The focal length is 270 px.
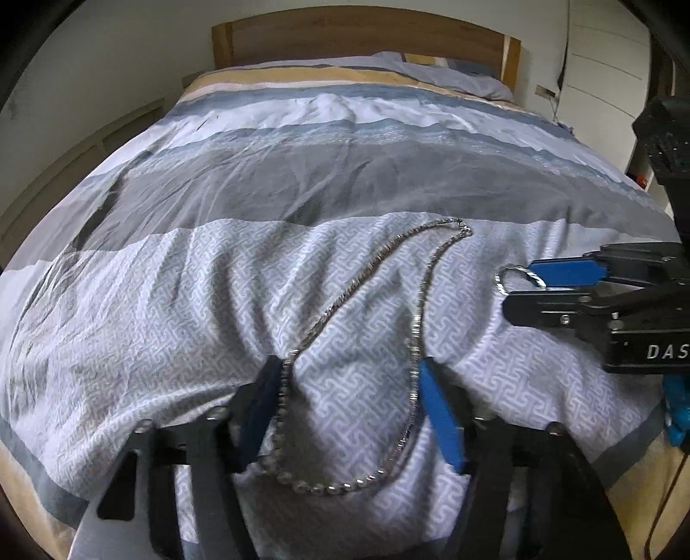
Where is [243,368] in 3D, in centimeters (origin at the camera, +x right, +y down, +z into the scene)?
(-4.4, 3.0, 9.9)

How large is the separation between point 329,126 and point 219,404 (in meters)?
0.355

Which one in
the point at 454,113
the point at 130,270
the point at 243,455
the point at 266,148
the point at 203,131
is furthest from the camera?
the point at 454,113

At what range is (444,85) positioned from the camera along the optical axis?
927 millimetres

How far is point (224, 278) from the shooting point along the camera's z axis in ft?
0.424

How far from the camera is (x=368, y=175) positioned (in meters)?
0.209

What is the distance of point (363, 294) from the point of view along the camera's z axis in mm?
127

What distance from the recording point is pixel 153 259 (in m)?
0.139

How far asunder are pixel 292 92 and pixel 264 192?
0.679 metres

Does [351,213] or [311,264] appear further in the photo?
[351,213]

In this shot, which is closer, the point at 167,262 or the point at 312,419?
the point at 312,419

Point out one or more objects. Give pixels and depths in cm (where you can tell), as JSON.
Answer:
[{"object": "pillow", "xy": [448, 73]}, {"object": "long silver chain necklace", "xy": [357, 280]}, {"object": "white wardrobe", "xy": [604, 64]}, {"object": "bangle", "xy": [499, 280]}, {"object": "wooden headboard", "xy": [357, 38]}, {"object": "patterned duvet", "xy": [151, 310], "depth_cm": 11.3}]

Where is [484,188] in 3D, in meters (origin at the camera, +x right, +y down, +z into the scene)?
(0.121, -0.095, 0.206)

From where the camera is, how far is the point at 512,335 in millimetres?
111

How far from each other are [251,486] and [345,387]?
0.172ft

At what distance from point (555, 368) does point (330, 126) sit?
36.6cm

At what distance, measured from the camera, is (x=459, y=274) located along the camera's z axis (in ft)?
0.446

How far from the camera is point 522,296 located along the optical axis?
111 mm
